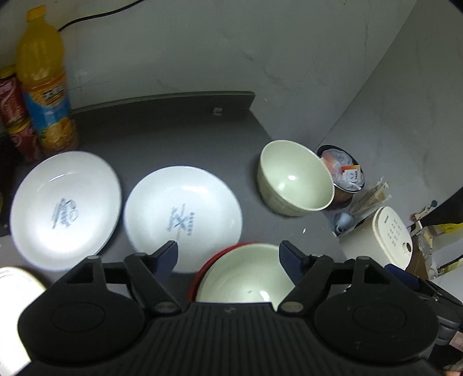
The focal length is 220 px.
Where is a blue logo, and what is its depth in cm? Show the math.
Location: (179, 221)
Endpoints: (169, 219), (193, 224)
Apparent span = sqrt((193 - 169)**2 + (224 - 219)**2) = 25 px
True span ~ 3.8 cm
Distance from the camera = focal length * true span / apparent span = 220 * 3.8 / 25 = 33.4 cm
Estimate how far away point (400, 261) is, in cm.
42.7
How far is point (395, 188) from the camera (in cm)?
69.6
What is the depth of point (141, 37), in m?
0.282
